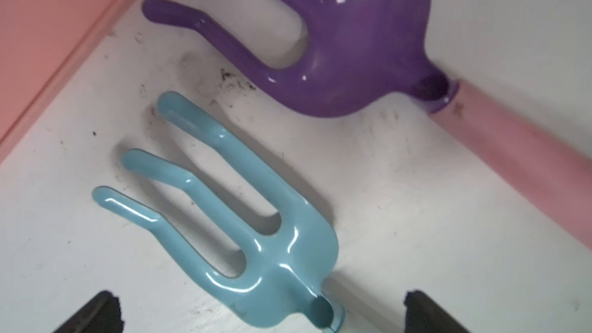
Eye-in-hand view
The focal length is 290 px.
Along the approach direction, how far is the pale blue rake seen at (x=272, y=255) past the fingertips? (Unit: inches) Tell me briefly. Roughly 1.5 in.
